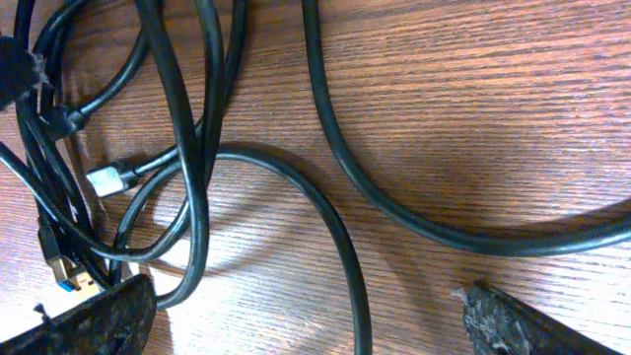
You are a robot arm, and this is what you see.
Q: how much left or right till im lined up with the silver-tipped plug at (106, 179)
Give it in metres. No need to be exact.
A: 0.10m to the left.
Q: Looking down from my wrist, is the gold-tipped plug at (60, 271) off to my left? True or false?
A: true
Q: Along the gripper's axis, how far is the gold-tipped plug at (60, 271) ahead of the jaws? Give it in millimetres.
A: It's 53mm.
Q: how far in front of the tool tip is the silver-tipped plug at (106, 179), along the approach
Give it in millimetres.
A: That'd be 69mm.
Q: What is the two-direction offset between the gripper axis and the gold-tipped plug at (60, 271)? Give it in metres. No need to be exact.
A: It's 0.13m to the left and 0.04m down in the gripper's frame.
